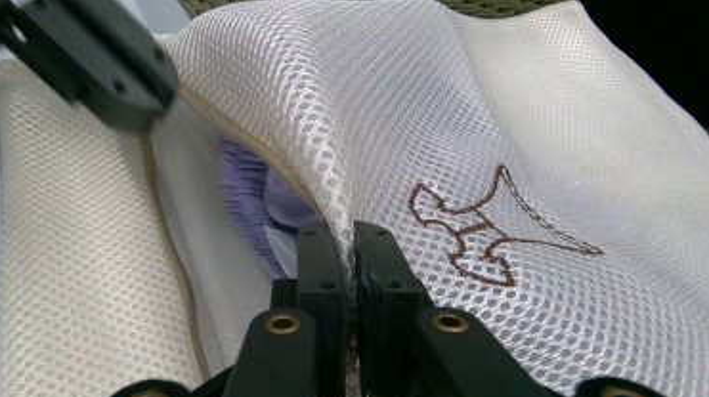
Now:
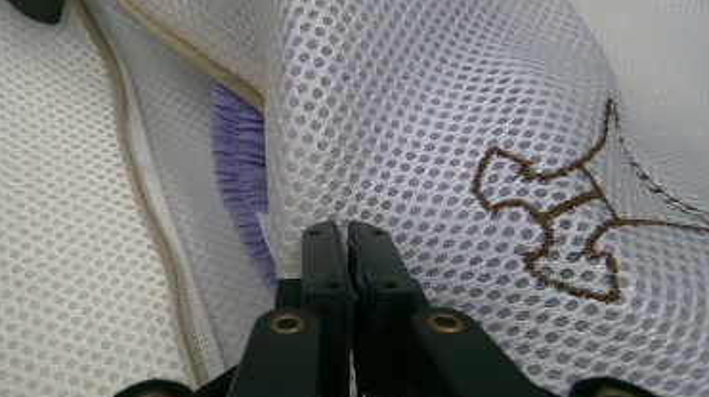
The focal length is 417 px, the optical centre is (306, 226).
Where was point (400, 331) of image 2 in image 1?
on the gripper
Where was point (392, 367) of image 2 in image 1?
on the gripper
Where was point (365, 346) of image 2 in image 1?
on the gripper
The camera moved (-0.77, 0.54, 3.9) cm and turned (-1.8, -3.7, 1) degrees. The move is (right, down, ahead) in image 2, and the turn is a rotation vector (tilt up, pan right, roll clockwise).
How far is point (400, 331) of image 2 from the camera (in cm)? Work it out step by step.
Match in image 1: it moves with the camera, so can't triangulate
Depth ≈ 7.6 cm
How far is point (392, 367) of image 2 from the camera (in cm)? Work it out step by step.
Match in image 1: it moves with the camera, so can't triangulate
Depth ≈ 7.7 cm
